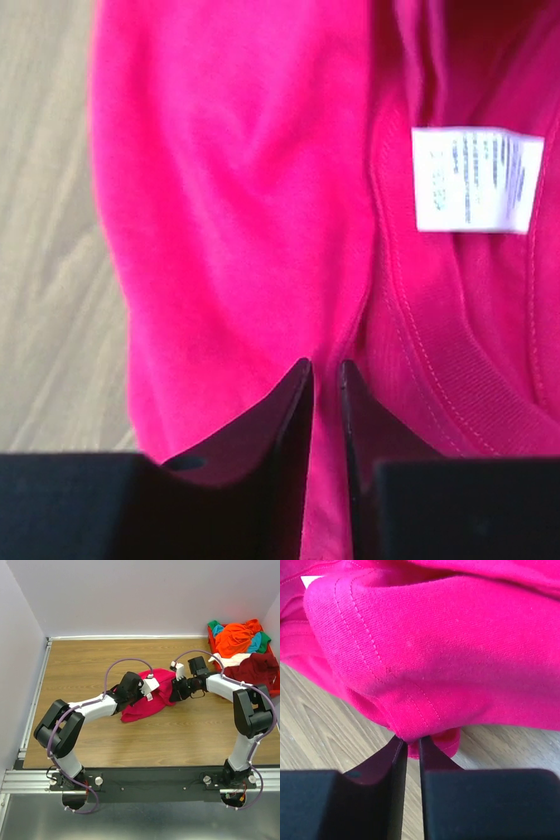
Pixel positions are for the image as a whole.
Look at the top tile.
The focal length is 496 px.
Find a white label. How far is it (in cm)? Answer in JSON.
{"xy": [477, 180], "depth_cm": 11.9}
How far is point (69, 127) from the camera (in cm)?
23.2
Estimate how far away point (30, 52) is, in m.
0.235
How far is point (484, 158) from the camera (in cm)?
11.8
